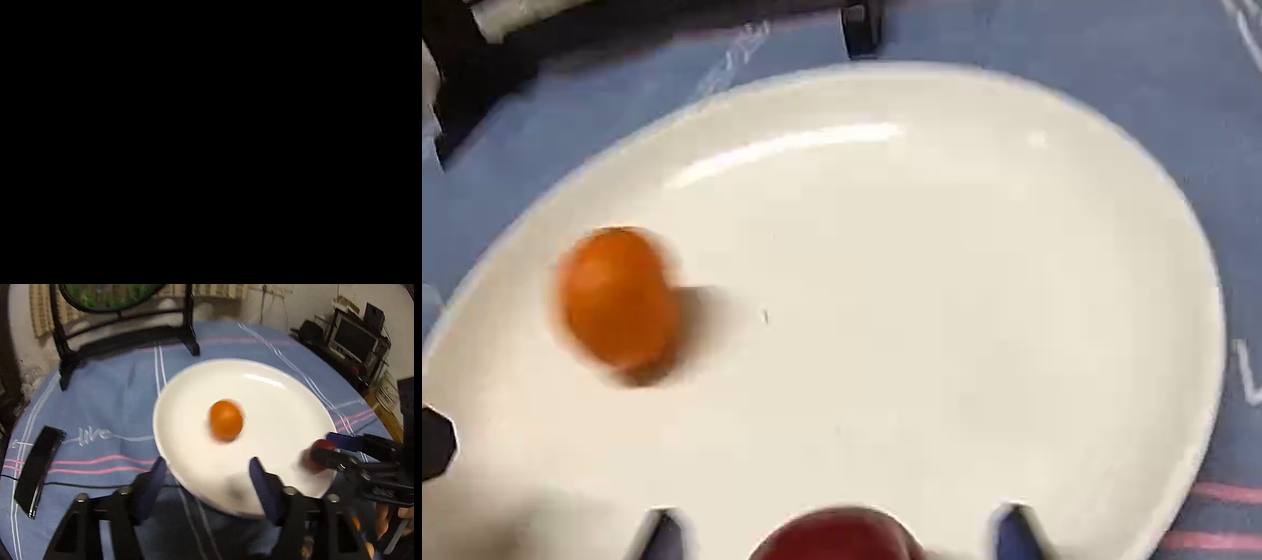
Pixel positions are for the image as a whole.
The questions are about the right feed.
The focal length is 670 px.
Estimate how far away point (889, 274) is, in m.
0.216
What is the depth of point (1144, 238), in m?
0.172
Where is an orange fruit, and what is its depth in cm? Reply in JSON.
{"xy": [617, 296], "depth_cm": 19.1}
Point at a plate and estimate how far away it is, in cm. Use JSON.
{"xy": [963, 164], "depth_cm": 23.0}
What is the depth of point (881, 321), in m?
0.204
